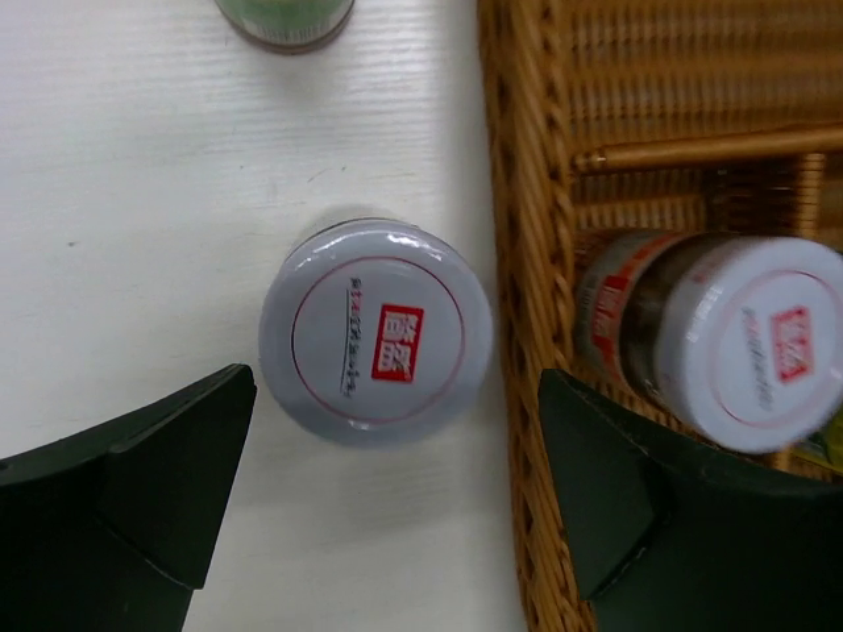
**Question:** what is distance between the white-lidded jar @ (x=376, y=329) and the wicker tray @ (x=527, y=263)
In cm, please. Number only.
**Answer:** 6.6

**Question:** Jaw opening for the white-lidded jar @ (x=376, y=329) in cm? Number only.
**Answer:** 6.0

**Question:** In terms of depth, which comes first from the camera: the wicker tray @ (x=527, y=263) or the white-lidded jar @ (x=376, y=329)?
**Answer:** white-lidded jar

